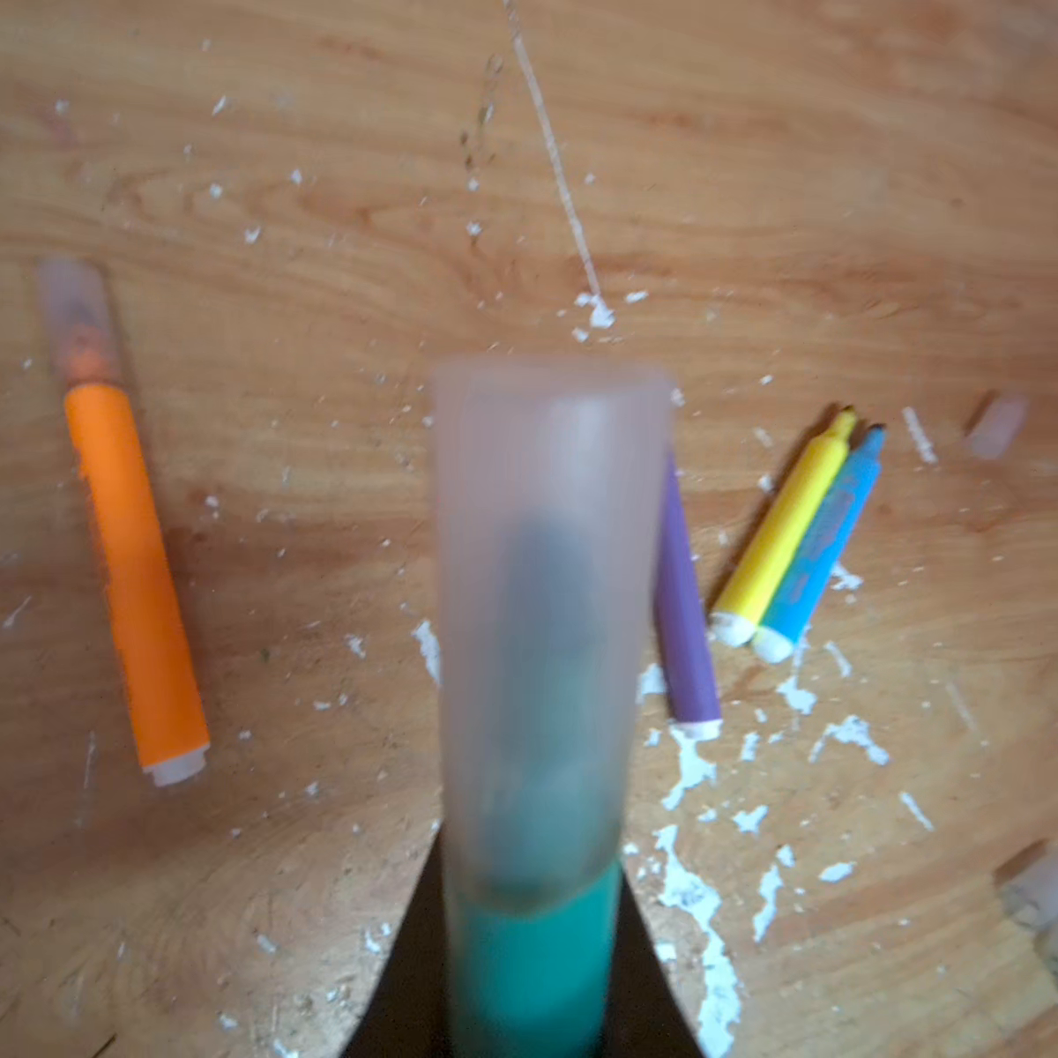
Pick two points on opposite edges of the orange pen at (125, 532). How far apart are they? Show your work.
Actual size ≈ 13.8 cm
Edges: (63, 257), (181, 779)
Apparent size = √((181 − 63)² + (779 − 257)²) = 535 px
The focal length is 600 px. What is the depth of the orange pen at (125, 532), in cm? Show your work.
Depth = focal length × actual size ÷ apparent size = 600 × 13.8 ÷ 535 = 15.5 cm
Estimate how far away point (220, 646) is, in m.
0.17
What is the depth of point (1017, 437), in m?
0.32
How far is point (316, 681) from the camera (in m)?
0.17
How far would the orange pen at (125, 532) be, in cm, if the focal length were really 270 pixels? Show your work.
Depth = focal length × actual size ÷ apparent size = 270 × 13.8 ÷ 535 = 7.0 cm
